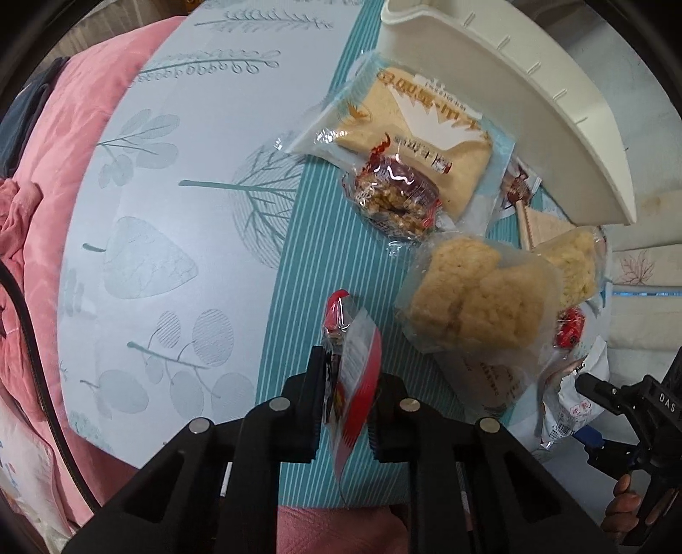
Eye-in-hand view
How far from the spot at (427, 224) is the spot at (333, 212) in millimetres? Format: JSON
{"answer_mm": 53}
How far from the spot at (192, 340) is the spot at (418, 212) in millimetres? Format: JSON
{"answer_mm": 145}
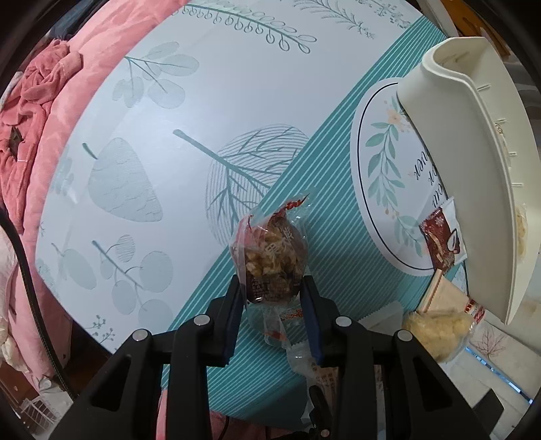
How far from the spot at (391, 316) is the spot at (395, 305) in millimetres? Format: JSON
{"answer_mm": 13}
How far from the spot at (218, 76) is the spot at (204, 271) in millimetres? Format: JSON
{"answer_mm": 143}
